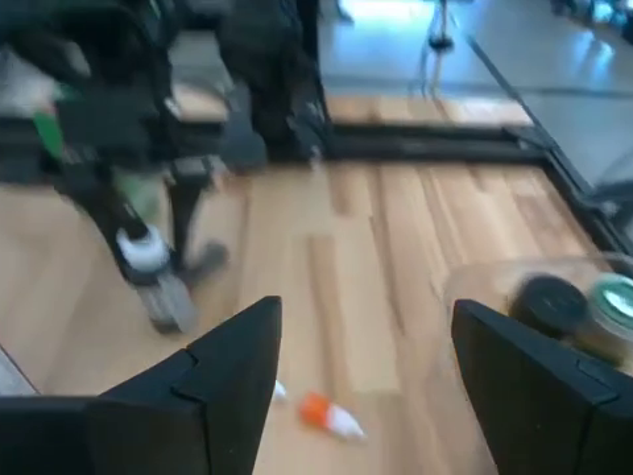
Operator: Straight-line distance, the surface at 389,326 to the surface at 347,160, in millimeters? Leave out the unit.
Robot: 251
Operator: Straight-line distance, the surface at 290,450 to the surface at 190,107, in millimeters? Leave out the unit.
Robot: 499
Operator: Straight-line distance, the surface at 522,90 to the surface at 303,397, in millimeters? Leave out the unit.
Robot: 2976
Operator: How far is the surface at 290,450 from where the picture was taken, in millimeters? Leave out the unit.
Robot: 302
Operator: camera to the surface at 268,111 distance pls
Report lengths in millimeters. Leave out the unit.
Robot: 500
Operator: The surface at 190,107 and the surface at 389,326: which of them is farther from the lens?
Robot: surface at 190,107
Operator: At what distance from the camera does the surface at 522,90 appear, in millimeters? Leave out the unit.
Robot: 2738
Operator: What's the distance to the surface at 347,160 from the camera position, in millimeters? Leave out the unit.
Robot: 554
